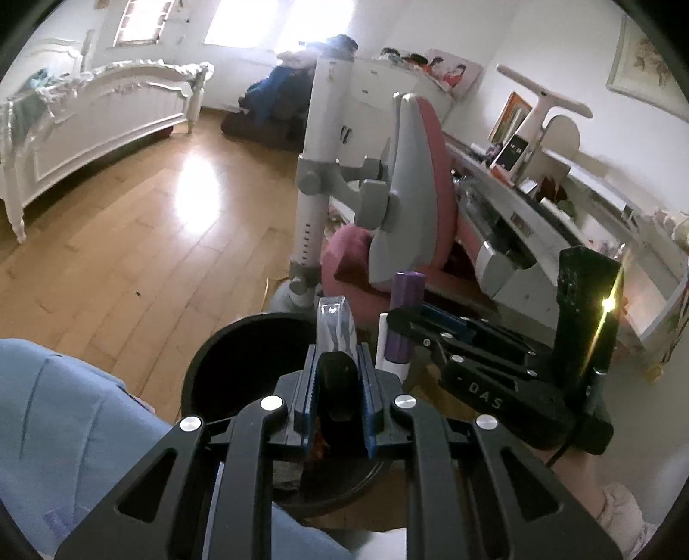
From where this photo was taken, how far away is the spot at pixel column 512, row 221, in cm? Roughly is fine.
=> 31
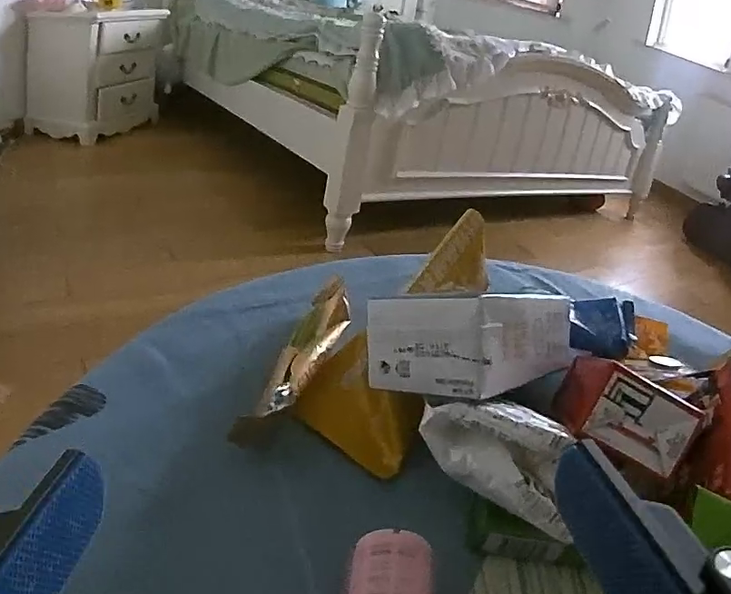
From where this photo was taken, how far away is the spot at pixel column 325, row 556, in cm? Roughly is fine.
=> 19
